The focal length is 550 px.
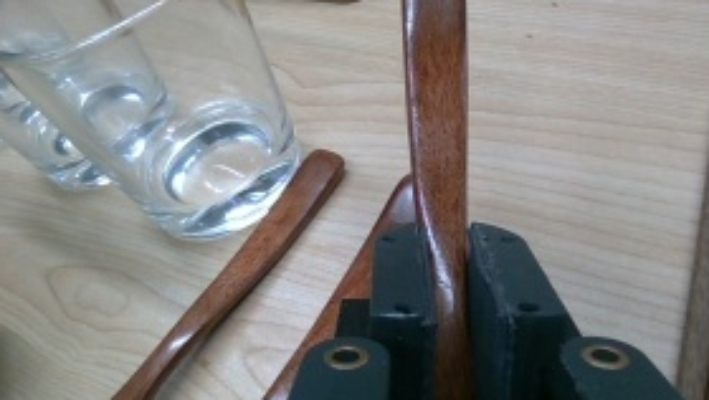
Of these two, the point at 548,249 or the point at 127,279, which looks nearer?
the point at 548,249

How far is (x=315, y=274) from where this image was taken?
18.2cm

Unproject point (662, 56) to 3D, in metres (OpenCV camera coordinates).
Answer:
(0.117, -0.055, 0.203)

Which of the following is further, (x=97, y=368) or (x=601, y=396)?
(x=97, y=368)

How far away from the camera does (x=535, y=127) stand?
0.648 feet

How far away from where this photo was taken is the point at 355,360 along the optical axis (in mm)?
69

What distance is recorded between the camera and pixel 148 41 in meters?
0.145

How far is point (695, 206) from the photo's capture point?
0.522 feet

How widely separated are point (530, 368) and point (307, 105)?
186 mm

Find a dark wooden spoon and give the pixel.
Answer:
(439, 97)

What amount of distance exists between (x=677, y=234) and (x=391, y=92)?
124mm

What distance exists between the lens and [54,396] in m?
0.180

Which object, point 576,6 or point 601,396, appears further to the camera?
point 576,6

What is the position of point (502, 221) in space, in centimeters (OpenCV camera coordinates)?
(4.8, 0.7, 17.5)

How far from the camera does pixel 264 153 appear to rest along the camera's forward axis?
0.635 feet

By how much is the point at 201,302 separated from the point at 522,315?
130 millimetres

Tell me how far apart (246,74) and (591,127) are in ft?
0.388

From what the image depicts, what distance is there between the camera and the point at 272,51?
27.7 cm
